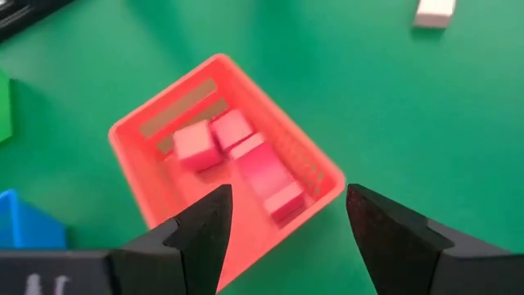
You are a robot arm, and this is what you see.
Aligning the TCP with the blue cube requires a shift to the left.
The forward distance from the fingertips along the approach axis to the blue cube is 65 mm.
